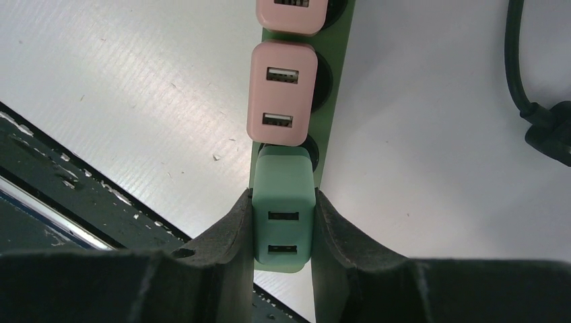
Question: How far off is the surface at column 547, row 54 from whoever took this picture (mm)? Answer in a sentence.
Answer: The depth is 181 mm.

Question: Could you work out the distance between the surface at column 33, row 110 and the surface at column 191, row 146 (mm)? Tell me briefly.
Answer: About 108 mm apart.

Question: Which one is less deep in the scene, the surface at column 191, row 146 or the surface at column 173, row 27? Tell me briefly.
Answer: the surface at column 173, row 27

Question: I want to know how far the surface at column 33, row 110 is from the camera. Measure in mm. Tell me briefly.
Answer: Close to 195 mm.

